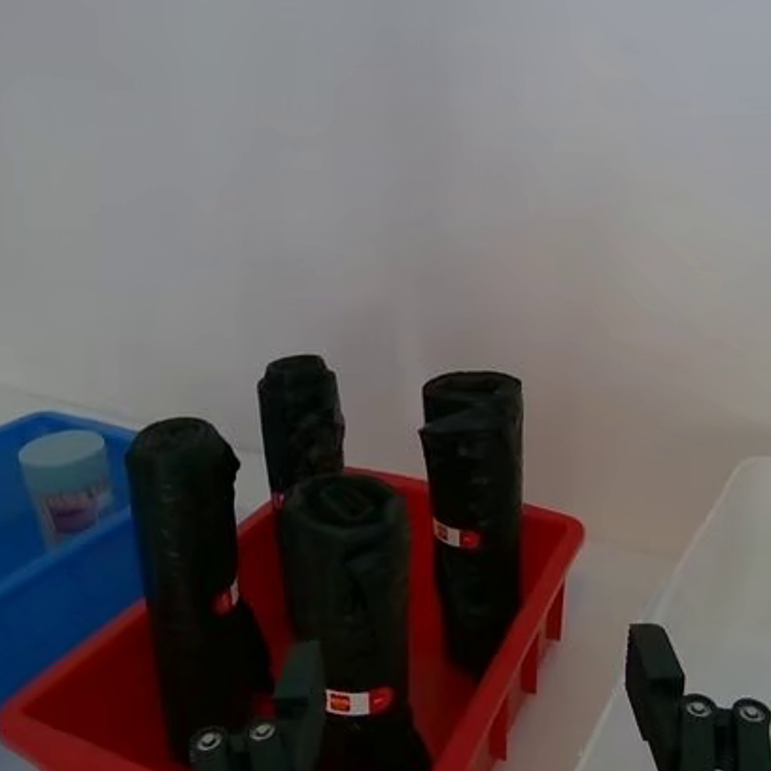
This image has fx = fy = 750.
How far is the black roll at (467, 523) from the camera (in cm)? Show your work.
Physical size: about 4.3 cm
Endpoints: (434, 523), (521, 524)
Apparent size = sqrt((521 - 434)^2 + (524 - 523)^2) = 87 px
Depth = focal length * physical size / apparent size = 750 * 4.3 / 87 = 37.1 cm
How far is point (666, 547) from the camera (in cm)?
51.4
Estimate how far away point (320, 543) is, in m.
0.242
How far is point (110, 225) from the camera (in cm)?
61.8
